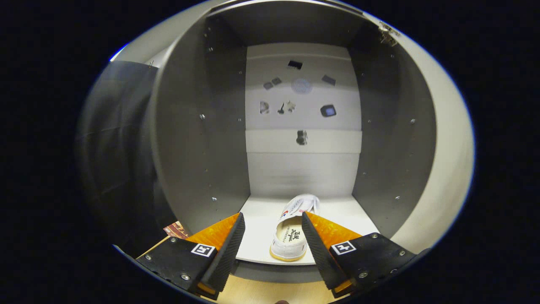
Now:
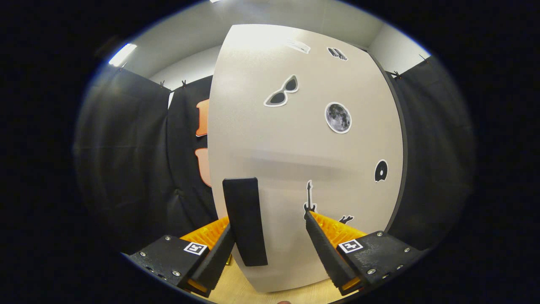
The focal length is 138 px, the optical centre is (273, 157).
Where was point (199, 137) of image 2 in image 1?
hidden
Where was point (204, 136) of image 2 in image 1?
hidden
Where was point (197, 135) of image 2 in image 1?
hidden
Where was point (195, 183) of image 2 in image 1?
hidden
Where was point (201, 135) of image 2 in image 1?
hidden
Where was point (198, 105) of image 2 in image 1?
hidden
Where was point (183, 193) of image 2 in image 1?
hidden
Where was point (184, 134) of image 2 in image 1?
hidden
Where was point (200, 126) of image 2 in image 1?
hidden
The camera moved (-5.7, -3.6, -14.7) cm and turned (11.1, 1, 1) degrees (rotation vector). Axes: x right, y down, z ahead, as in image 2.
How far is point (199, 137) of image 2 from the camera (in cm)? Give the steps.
Same point in image 1: hidden, so can't triangulate
Depth ≈ 80.0 cm
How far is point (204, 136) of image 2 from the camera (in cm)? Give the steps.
Same point in image 1: hidden, so can't triangulate
Depth ≈ 79.3 cm
